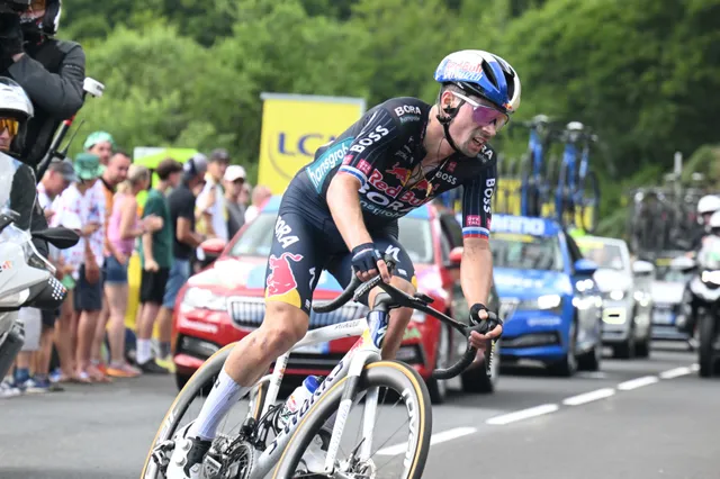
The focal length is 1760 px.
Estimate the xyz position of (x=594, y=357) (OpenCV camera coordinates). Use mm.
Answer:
(2877, 1442, 21547)

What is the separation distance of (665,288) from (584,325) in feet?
42.2

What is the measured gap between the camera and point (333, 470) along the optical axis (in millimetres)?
6004

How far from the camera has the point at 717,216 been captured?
21469mm

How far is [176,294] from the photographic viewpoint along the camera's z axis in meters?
17.0

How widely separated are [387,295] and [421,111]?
80cm

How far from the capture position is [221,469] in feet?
22.3

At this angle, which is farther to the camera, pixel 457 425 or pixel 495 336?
pixel 457 425

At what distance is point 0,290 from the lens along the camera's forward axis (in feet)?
24.9

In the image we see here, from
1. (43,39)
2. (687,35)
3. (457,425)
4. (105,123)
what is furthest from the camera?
(105,123)

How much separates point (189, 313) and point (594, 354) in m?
9.03

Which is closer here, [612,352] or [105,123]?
[612,352]

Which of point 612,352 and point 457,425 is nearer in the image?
point 457,425

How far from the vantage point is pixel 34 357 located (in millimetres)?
14195

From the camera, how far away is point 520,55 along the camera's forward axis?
70.0 m

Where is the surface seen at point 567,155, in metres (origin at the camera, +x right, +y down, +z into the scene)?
(3.19, -1.29, 27.00)

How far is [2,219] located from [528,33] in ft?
210

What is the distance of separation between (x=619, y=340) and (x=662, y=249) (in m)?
20.6

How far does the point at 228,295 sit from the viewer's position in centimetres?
1339

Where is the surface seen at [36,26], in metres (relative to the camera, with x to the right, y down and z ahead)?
(-1.77, -1.17, 9.61)

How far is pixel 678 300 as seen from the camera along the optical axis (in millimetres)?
32969

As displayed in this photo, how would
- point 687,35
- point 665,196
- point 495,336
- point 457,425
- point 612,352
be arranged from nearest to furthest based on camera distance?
point 495,336 → point 457,425 → point 612,352 → point 665,196 → point 687,35

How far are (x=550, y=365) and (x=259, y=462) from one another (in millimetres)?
13720
